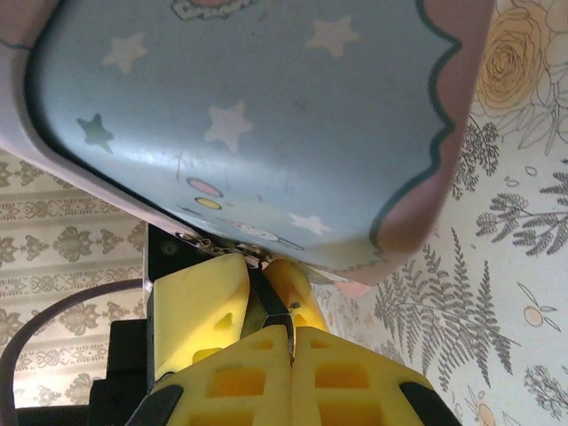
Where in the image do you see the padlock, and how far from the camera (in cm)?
(264, 304), 9.9 cm

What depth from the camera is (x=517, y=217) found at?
0.14 metres

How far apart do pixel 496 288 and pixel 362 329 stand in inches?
7.95

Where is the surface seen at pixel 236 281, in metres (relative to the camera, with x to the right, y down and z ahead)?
(-0.015, 0.020, 0.101)

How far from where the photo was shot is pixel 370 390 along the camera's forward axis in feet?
0.21

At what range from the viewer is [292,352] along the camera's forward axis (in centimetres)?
7.6

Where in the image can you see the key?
(286, 324)

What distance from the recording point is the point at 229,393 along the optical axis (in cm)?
7.2

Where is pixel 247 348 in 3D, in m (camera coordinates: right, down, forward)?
(-0.009, 0.030, 0.078)

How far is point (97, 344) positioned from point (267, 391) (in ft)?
2.41

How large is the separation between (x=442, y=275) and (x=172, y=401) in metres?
0.18

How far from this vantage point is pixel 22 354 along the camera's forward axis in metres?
0.64

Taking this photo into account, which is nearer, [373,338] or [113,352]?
[113,352]

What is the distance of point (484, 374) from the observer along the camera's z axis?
16.8 centimetres

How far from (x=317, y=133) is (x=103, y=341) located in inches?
29.93

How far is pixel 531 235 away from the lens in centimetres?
13.5

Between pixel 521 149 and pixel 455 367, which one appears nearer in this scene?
pixel 521 149

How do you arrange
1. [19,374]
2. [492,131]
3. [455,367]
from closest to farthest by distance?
[492,131], [455,367], [19,374]

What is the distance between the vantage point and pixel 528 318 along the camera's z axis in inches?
5.49
